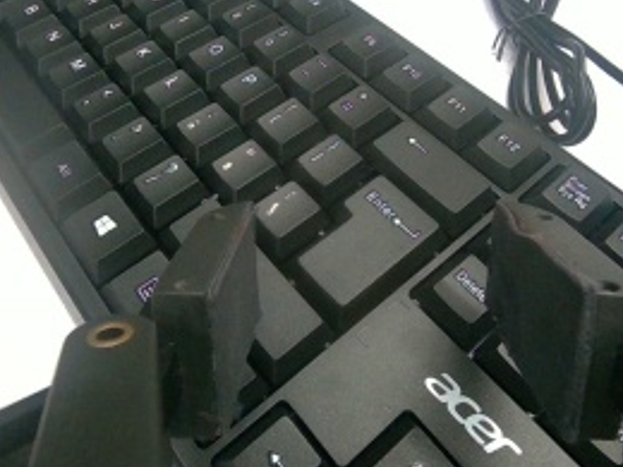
Who's closer to the camera, pixel (415,46) or pixel (600,417)? Answer in a sentence.
Pixel (600,417) sits closer.
Compare the depth of pixel (609,276) and pixel (557,111); which is closer to the camera? Answer in a sentence.
It looks like pixel (609,276) is nearer.
does the camera sit more than 11 cm from pixel (53,147)
yes
Depth of pixel (99,80) from the viewer? Tell me briefly.
Maybe 16.3 cm.
